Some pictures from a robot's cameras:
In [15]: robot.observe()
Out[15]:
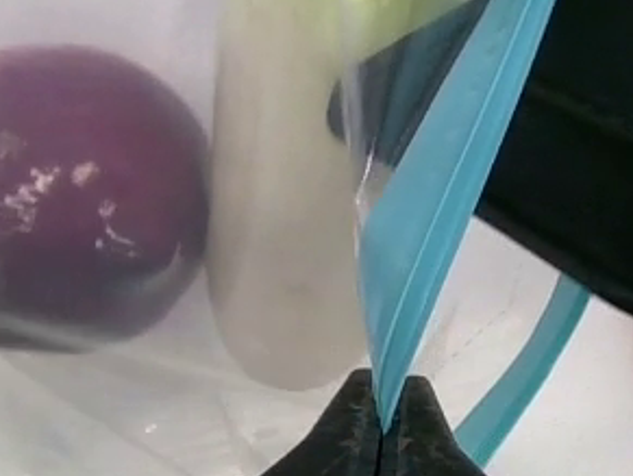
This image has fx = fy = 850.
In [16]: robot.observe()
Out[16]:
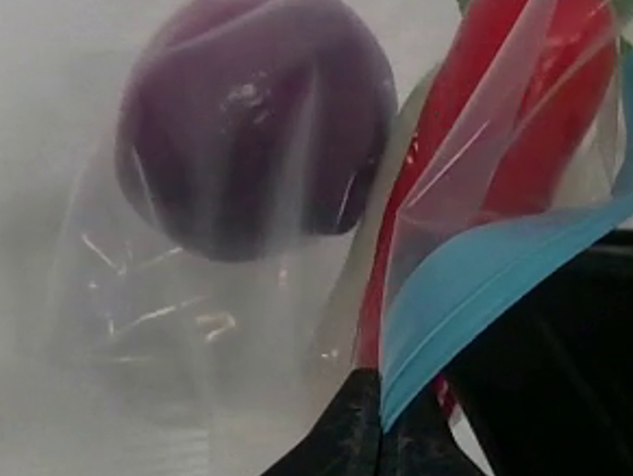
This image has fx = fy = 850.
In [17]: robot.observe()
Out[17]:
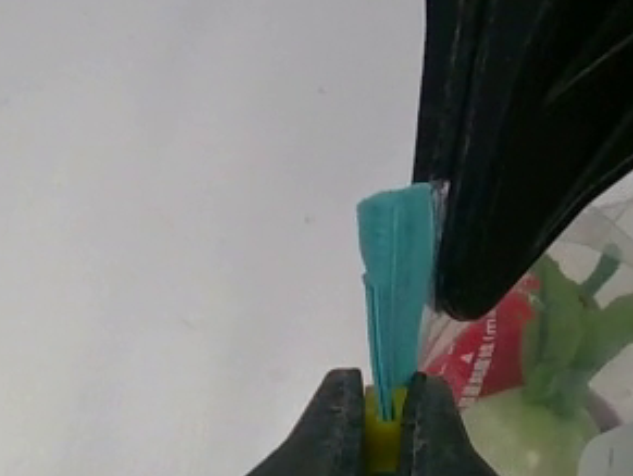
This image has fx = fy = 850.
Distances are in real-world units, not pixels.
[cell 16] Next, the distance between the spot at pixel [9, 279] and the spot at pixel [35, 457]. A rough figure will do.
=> 2 in.
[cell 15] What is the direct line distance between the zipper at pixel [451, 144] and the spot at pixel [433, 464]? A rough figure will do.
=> 2 in.
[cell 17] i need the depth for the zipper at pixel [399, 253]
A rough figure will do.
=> 5 in.
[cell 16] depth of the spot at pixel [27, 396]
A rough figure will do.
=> 11 in.
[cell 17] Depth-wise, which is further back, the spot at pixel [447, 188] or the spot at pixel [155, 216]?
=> The spot at pixel [155, 216].
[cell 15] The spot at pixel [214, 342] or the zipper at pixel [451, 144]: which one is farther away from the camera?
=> The spot at pixel [214, 342].
